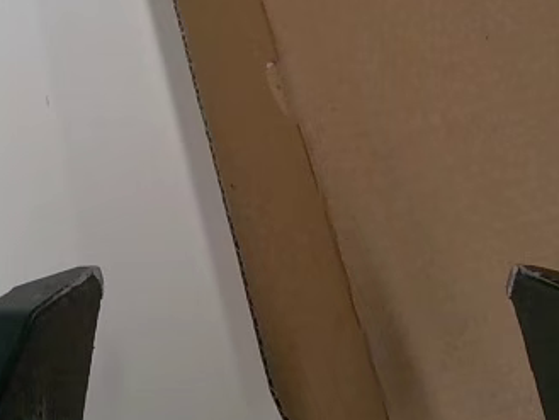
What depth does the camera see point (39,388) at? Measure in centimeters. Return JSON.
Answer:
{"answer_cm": 7.1}
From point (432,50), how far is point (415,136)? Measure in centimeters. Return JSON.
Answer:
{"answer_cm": 2.5}
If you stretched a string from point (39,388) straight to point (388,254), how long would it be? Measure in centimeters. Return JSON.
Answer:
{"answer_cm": 10.3}
